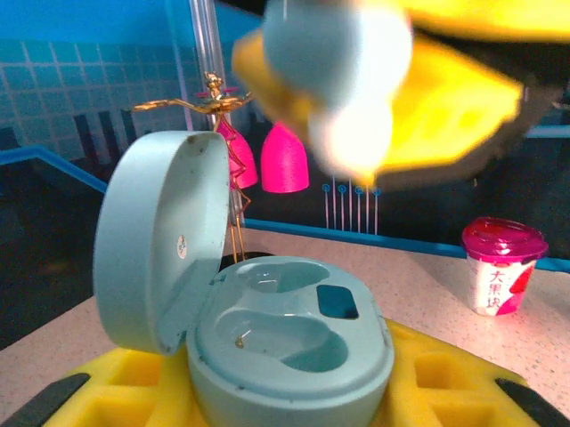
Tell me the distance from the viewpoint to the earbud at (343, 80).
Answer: Approximately 4.7cm
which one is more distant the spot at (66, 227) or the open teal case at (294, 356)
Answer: The spot at (66, 227)
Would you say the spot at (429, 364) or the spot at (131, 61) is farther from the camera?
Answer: The spot at (131, 61)
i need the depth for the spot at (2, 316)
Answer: Approximately 48.1cm
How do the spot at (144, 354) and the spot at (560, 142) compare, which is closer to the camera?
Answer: The spot at (144, 354)
